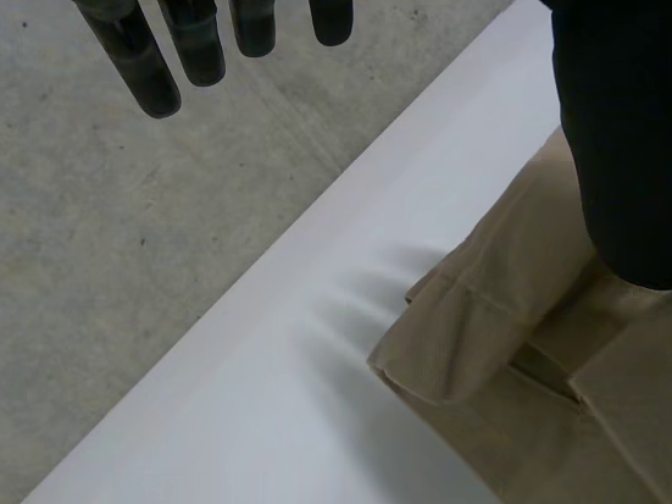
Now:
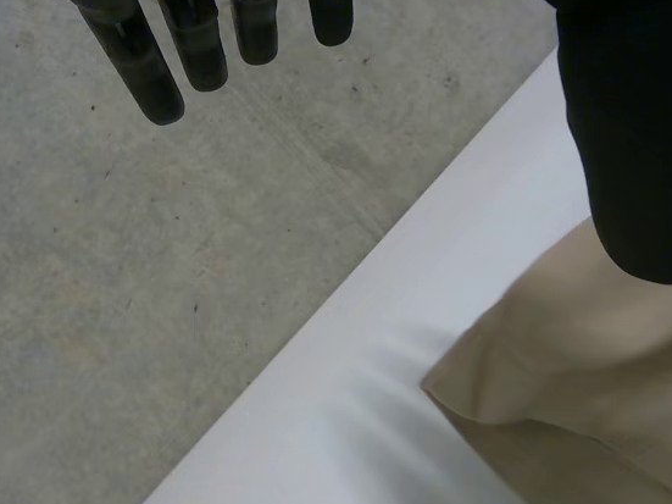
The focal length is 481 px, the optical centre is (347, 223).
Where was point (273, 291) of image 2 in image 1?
[225, 226]
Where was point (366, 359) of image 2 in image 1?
[303, 291]
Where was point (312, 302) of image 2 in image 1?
[265, 238]
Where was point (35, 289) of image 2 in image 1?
out of view
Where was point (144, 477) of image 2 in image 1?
[92, 407]
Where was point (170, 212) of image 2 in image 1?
[114, 141]
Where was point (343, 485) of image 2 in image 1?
[262, 409]
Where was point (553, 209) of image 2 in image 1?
[497, 141]
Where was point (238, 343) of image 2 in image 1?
[187, 278]
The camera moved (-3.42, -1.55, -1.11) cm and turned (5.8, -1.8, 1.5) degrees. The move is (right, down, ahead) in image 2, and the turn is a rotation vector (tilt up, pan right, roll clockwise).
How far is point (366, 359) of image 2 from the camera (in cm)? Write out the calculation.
In image 1: (303, 291)
Lens distortion: small
Corrected for the turn = (303, 291) rotated by (-5.8, 1.8, -1.5) degrees = (320, 342)
Disparity in x = 320 - 366 = -46 px
Pixels from centre = 320 - 347 = -27 px
Depth = (focal length * move right - pixels from centre * move ahead) / disparity = (481 * (-3.42) - (-27) * (-1.11)) / (-46) = (-1645.02 - 29.97) / (-46) = -1674.99 / (-46) = 36.4 cm
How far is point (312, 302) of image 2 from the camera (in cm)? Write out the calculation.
In image 1: (265, 238)
Lens distortion: small
Corrected for the turn = (265, 238) rotated by (-5.8, 1.8, -1.5) degrees = (281, 289)
Disparity in x = 281 - 312 = -31 px
Pixels from centre = 281 - 347 = -66 px
Depth = (focal length * move right - pixels from centre * move ahead) / disparity = (481 * (-3.42) - (-66) * (-1.11)) / (-31) = (-1645.02 - 73.26) / (-31) = -1718.28 / (-31) = 55.4 cm
